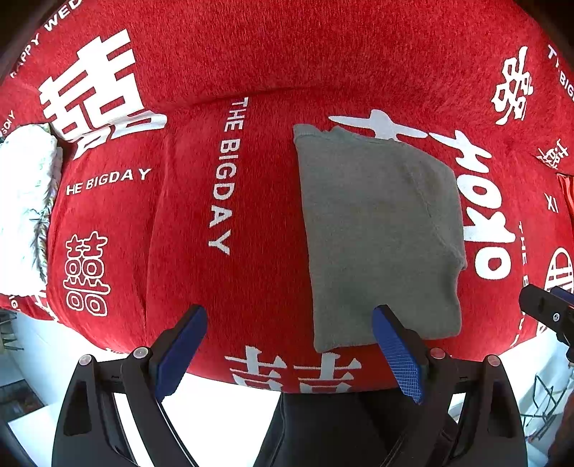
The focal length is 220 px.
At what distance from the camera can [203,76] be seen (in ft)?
0.89

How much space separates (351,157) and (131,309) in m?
0.44

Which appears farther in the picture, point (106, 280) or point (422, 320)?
point (106, 280)

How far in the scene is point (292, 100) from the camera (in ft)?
1.07

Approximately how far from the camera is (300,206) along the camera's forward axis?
0.30m

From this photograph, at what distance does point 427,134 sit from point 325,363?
424 millimetres

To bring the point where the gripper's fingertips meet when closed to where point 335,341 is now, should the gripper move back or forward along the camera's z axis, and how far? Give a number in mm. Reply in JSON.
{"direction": "forward", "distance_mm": 110}

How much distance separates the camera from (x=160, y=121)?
355mm

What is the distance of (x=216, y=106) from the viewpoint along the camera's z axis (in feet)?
1.14

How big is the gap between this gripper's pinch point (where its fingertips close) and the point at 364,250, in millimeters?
156

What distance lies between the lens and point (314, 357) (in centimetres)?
27.5

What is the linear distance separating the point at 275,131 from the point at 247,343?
0.33 m

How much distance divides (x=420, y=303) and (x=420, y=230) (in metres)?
0.09

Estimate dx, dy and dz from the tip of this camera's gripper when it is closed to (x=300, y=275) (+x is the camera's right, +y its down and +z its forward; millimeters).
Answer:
(17, 8, 156)

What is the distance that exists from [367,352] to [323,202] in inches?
8.44

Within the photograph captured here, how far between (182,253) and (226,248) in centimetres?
7.5

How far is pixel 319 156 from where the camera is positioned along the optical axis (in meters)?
0.29

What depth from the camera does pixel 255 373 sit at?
0.29m

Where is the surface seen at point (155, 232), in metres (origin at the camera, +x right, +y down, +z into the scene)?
(-0.221, -0.017, 0.323)

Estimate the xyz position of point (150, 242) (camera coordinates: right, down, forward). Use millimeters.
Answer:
(-234, 0, 323)

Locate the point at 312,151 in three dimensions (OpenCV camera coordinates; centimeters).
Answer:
(3.4, -12.8, 28.8)

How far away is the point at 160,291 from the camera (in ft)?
1.02

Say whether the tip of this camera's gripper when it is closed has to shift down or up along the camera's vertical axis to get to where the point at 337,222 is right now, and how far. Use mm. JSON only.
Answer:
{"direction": "up", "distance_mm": 60}
